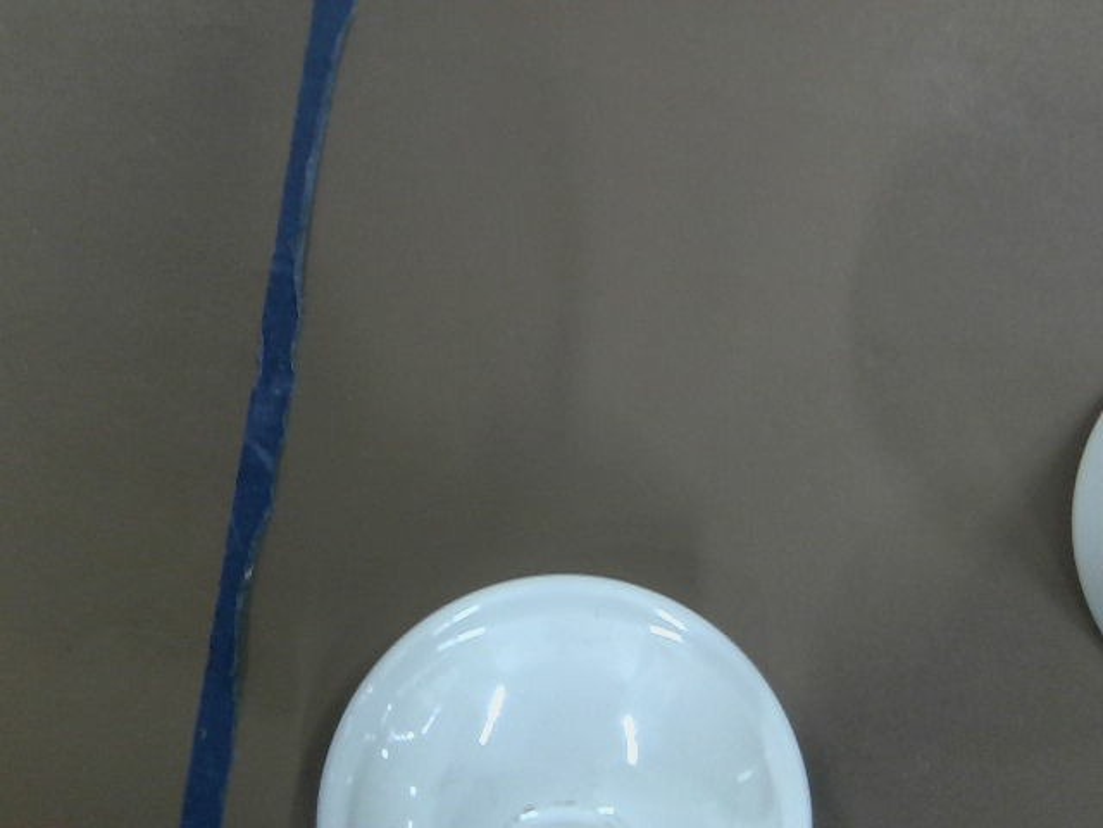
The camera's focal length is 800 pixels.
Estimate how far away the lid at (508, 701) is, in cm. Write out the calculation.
Physical size ≈ 9.6 cm
Edge pixels: (350, 701), (778, 701)
Apparent size = 778 − 350 = 428 px
Depth = focal length × physical size / apparent size = 800 × 9.6 / 428 = 17.9 cm
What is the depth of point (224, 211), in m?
0.191
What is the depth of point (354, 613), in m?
0.190
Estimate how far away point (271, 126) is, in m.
0.191
